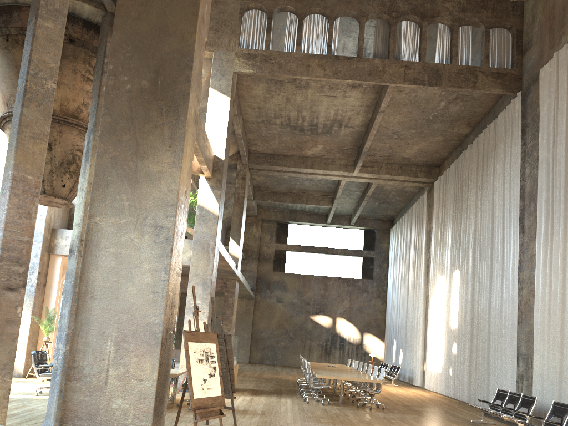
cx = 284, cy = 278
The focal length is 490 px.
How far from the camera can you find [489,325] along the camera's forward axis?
45.4 feet

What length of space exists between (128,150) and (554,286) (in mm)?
9195

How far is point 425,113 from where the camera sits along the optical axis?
53.2 ft

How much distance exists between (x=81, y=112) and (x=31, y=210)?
3.64 metres

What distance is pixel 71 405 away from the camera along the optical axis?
225 inches

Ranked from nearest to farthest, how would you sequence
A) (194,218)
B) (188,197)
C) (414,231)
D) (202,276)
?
(188,197) → (202,276) → (194,218) → (414,231)

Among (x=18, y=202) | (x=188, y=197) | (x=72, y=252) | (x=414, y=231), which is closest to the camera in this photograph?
(x=18, y=202)

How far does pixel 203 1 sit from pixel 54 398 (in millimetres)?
5809

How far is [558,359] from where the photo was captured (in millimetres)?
10158

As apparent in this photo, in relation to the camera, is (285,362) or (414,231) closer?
(414,231)

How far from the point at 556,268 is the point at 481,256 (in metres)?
4.23

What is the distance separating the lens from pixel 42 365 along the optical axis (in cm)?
976

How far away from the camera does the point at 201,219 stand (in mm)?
13003

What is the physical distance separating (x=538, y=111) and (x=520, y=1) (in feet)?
12.6

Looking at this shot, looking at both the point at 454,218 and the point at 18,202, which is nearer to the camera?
the point at 18,202

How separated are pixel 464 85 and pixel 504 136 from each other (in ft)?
6.18

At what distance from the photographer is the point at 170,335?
20.3 feet

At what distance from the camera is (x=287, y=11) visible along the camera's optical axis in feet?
46.0

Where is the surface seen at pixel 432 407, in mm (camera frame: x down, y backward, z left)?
(3622, -13740, -4182)

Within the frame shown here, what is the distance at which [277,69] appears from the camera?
44.4ft

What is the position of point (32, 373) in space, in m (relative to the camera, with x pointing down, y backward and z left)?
(2.42, -12.49, 6.44)

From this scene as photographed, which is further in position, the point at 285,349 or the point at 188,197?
the point at 285,349

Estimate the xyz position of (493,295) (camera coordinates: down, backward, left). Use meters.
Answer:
(0.48, -13.80, -5.93)
